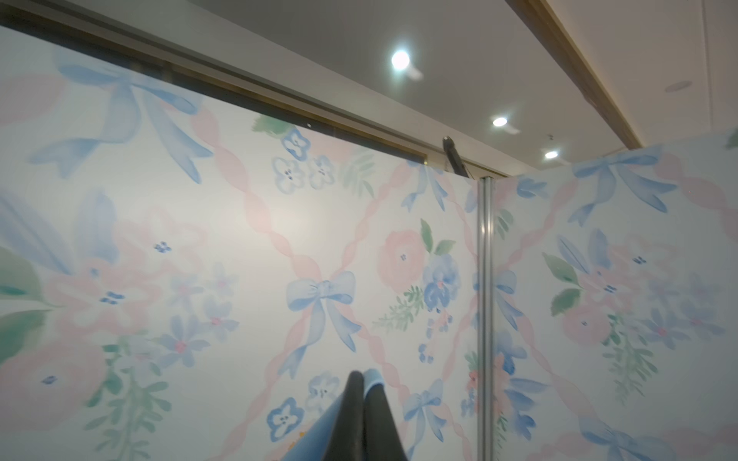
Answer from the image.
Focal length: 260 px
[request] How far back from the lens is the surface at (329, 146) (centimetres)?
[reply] The camera sees the surface at (329, 146) at a depth of 50.9 centimetres.
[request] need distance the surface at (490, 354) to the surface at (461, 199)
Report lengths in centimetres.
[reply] A string stretched from the surface at (490, 354) to the surface at (461, 199) would measure 43.6 centimetres.
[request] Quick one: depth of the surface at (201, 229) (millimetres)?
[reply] The distance from the camera to the surface at (201, 229) is 383 millimetres.
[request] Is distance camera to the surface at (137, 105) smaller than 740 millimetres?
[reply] Yes
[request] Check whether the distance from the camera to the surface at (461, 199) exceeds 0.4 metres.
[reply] Yes
